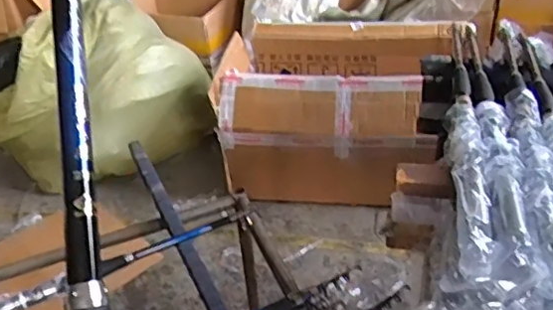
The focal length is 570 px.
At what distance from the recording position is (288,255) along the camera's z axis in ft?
5.205

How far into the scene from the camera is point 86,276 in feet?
0.860

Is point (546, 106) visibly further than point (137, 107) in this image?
No

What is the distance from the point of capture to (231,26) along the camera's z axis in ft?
7.195

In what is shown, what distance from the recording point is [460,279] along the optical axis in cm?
59.3

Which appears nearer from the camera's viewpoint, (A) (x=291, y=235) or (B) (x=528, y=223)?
(B) (x=528, y=223)

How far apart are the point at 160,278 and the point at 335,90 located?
2.281ft

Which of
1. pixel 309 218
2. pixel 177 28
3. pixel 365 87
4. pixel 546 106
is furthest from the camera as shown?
pixel 177 28

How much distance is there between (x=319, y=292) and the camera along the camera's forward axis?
2.573ft

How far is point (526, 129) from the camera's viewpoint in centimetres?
72.5

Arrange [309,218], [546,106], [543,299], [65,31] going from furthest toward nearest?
[309,218] > [546,106] > [543,299] > [65,31]

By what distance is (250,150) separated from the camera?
1.653 metres

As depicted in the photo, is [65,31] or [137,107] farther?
[137,107]

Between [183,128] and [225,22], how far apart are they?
48.1 centimetres

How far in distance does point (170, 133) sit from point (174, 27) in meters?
0.464

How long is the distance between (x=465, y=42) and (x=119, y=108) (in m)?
1.231

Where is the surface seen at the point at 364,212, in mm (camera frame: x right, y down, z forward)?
(253, 164, 1613)

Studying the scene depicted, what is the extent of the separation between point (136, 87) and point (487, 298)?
1488 mm

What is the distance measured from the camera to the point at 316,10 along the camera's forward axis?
2039 mm

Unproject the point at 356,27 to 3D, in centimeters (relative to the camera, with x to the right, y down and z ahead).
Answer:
(26.9, -42.8, 188.8)

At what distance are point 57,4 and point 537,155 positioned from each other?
1.883ft

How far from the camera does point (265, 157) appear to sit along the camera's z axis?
1648 millimetres

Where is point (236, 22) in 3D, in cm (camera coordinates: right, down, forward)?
(-15.4, -51.2, 220.7)
